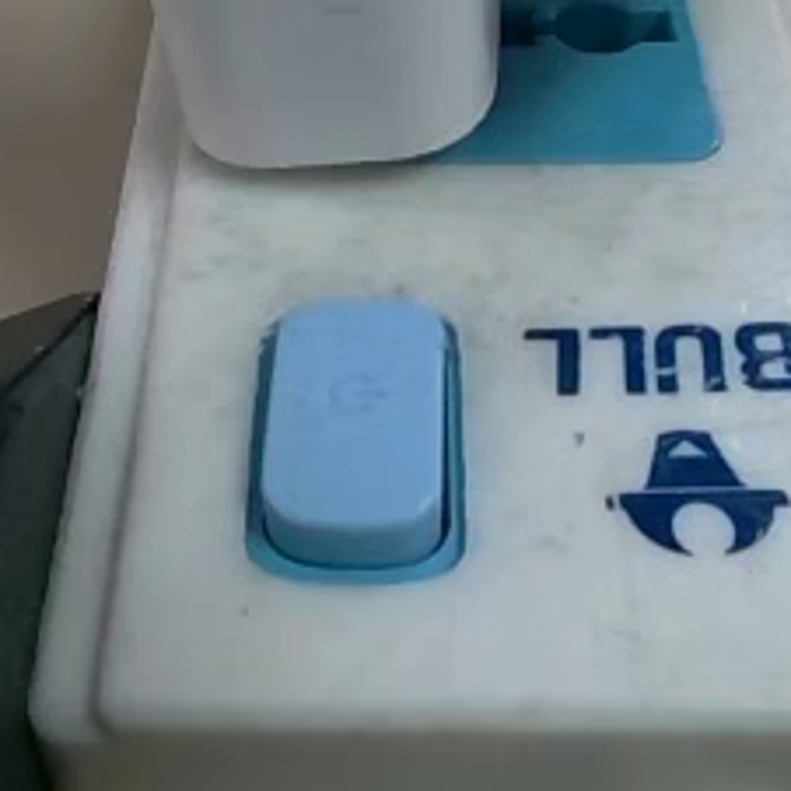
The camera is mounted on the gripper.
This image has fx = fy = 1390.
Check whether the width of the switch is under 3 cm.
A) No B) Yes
B
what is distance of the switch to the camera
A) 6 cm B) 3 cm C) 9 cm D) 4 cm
C
